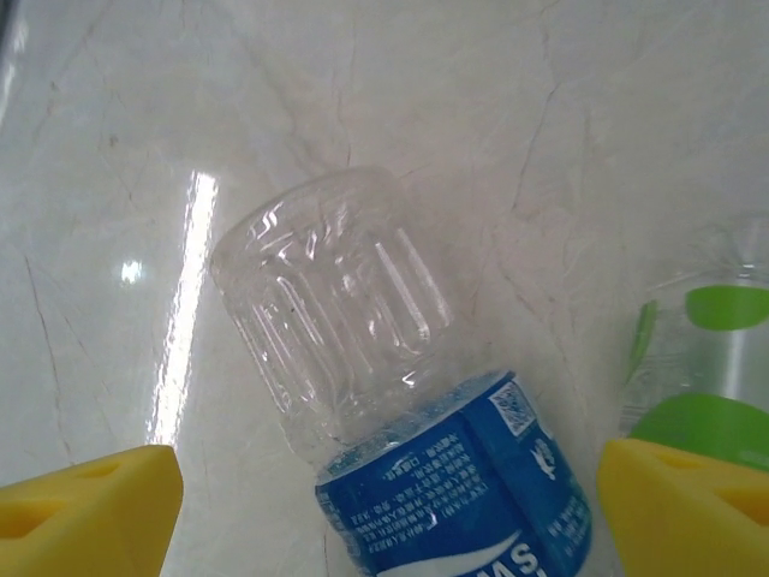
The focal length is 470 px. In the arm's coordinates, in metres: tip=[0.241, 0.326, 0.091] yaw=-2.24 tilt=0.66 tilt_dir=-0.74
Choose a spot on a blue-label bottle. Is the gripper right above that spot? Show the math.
Blue-label bottle: pixel (421, 482)
Going straight down, the gripper lands at: (382, 454)
Offset right in the image ≈ 0.009 m
Offset up in the image ≈ -0.006 m
Image right, in the arm's axes = (cos(yaw), sin(yaw)) = (cos(-2.24), sin(-2.24)) = (-0.620, -0.784)
Image up, in the arm's axes = (-sin(yaw), cos(yaw)) = (0.784, -0.620)
Move = offset right × image right + offset up × image up = 0.009 × (-0.620, -0.784) + (-0.006) × (0.784, -0.620) = (-0.010, -0.003) m
Goal = tip + move = (0.241, 0.326) + (-0.010, -0.003) = (0.231, 0.323) m
Length of the move = √((-0.010)² + (-0.003)²) = 0.010 m
Lined up (within 0.02 m)? 0.010 < 0.02, so yes
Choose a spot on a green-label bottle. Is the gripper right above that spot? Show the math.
Green-label bottle: pixel (703, 362)
Going straight down, the gripper lands at: (382, 454)
Offset right in the image ≈ 0.086 m
Offset up in the image ≈ 0.021 m
Image right, in the arm's axes = (cos(yaw), sin(yaw)) = (cos(-2.24), sin(-2.24)) = (-0.620, -0.784)
Image up, in the arm's axes = (-sin(yaw), cos(yaw)) = (0.784, -0.620)
Move = offset right × image right + offset up × image up = 0.086 × (-0.620, -0.784) + 0.021 × (0.784, -0.620) = (-0.037, -0.080) m
Goal = tip + move = (0.241, 0.326) + (-0.037, -0.080) = (0.204, 0.246) m
Length of the move = √((-0.037)² + (-0.080)²) = 0.088 m
Lined up (within 0.02 m)? 0.088 ≥ 0.02, so no
